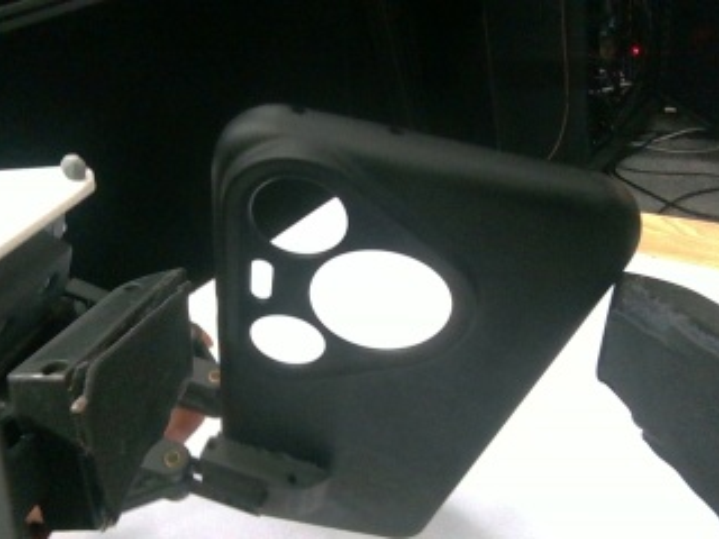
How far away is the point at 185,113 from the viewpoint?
1.088m

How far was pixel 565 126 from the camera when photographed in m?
1.475

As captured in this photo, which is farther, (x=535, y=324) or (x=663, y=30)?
(x=663, y=30)

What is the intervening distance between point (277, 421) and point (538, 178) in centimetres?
9.9

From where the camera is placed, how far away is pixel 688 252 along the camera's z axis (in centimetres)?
43.5

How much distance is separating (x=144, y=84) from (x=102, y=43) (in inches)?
4.17

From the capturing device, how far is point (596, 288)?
85mm

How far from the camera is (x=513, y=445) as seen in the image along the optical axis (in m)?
0.306

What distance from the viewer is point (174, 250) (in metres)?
1.140

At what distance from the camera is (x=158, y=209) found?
108.7 centimetres

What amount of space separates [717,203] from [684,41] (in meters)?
0.581

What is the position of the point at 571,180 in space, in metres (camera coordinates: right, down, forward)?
(0.039, -0.016, 0.091)

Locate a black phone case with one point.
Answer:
[398, 337]

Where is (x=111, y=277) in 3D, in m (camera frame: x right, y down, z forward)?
(-0.539, 0.017, 1.042)

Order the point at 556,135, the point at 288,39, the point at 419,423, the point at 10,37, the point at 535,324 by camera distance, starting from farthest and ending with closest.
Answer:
the point at 556,135 → the point at 288,39 → the point at 10,37 → the point at 419,423 → the point at 535,324

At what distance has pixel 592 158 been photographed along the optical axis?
166.8 cm

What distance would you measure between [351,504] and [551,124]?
1.542 m
